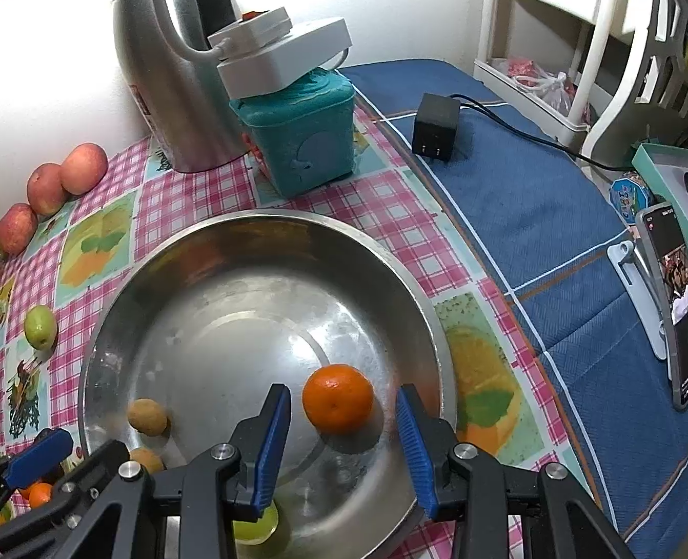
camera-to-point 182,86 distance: 211 mm
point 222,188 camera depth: 268 mm
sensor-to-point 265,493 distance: 63 mm
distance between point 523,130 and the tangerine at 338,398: 354 mm
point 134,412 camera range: 149 mm
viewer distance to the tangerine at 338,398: 142 mm
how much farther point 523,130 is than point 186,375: 114 mm
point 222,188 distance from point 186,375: 170 mm
